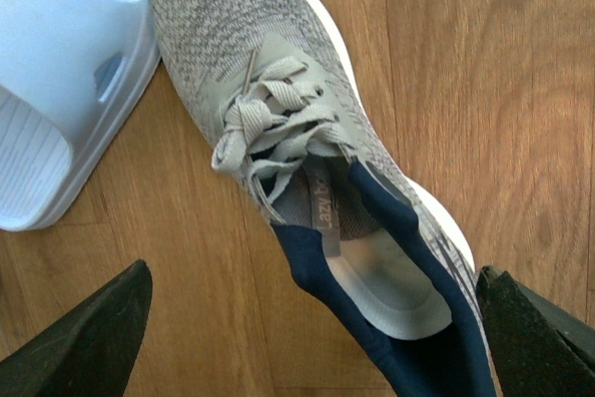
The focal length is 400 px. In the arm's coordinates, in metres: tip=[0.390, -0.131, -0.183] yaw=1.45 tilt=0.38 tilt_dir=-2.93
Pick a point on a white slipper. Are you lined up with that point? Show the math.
White slipper: pixel (57, 52)
Where the gripper would land: (316, 195)
Gap right in the picture ≈ -0.144 m
Gap up in the picture ≈ 0.074 m
Picture right, in the arm's axes = (cos(yaw), sin(yaw)) = (cos(1.45), sin(1.45)) = (0.121, 0.993)
Picture up, in the arm's axes = (-sin(yaw), cos(yaw)) = (-0.993, 0.121)
Move = gap right × picture right + gap up × picture up = -0.144 × (0.121, 0.993) + 0.074 × (-0.993, 0.121) = (-0.091, -0.134) m
Goal = tip + move = (0.390, -0.131) + (-0.091, -0.134) = (0.299, -0.265) m
Length of the move = √((-0.091)² + (-0.134)²) = 0.162 m
Lined up (within 0.02 m)? 0.162 ≥ 0.02, so no
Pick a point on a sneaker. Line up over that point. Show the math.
Sneaker: pixel (255, 54)
Where the gripper would land: (316, 195)
Gap right in the picture ≈ -0.028 m
Gap up in the picture ≈ 0.068 m
Picture right, in the arm's axes = (cos(yaw), sin(yaw)) = (cos(1.45), sin(1.45)) = (0.121, 0.993)
Picture up, in the arm's axes = (-sin(yaw), cos(yaw)) = (-0.993, 0.121)
Move = gap right × picture right + gap up × picture up = -0.028 × (0.121, 0.993) + 0.068 × (-0.993, 0.121) = (-0.071, -0.020) m
Goal = tip + move = (0.390, -0.131) + (-0.071, -0.020) = (0.319, -0.151) m
Length of the move = √((-0.071)² + (-0.020)²) = 0.074 m
Lined up before moving (within 0.02 m)? 0.074 ≥ 0.02, so no
